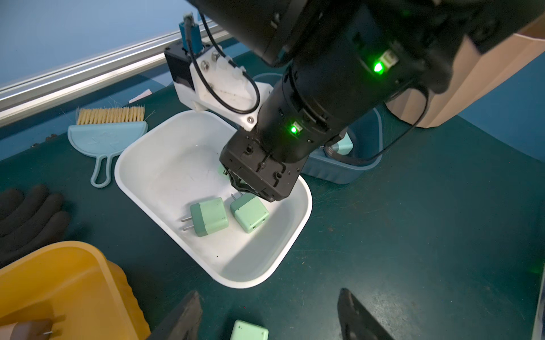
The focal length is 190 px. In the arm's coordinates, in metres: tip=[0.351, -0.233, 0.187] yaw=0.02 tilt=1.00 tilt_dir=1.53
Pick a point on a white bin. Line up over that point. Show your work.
White bin: at (165, 165)
Where the gripper would land: (256, 295)
Error right in the picture ≈ -0.151 m
Error up in the picture ≈ 0.168 m
Picture right, in the arm's axes = (cos(yaw), sin(yaw)) = (cos(0.02), sin(0.02)) = (1.000, 0.020)
Picture up, in the arm's axes = (-sin(yaw), cos(yaw)) = (-0.020, 1.000)
Move = error right · picture right + error up · picture up = -0.151 · (1.000, 0.020) + 0.168 · (-0.020, 1.000) = (-0.154, 0.165) m
Goal = tip + move = (0.351, -0.233) + (-0.154, 0.165) = (0.197, -0.068) m
Length of the move = √((-0.154)² + 0.165²) = 0.226 m
Lined up before moving (within 0.02 m)? 0.226 ≥ 0.02, so no
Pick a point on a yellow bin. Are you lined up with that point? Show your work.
Yellow bin: at (58, 280)
Where the gripper would land: (256, 295)
Error right in the picture ≈ -0.228 m
Error up in the picture ≈ 0.014 m
Picture right, in the arm's axes = (cos(yaw), sin(yaw)) = (cos(0.02), sin(0.02)) = (1.000, 0.020)
Picture up, in the arm's axes = (-sin(yaw), cos(yaw)) = (-0.020, 1.000)
Move = error right · picture right + error up · picture up = -0.228 · (1.000, 0.020) + 0.014 · (-0.020, 1.000) = (-0.228, 0.009) m
Goal = tip + move = (0.351, -0.233) + (-0.228, 0.009) = (0.123, -0.224) m
Length of the move = √((-0.228)² + 0.009²) = 0.228 m
Lined up (within 0.02 m)? 0.228 ≥ 0.02, so no
